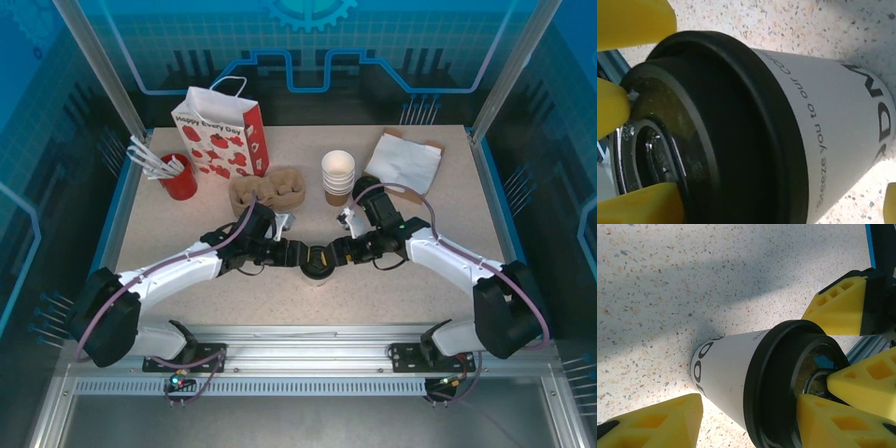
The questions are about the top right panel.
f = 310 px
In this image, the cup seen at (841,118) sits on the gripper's right.
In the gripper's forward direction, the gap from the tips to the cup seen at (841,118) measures 3cm.
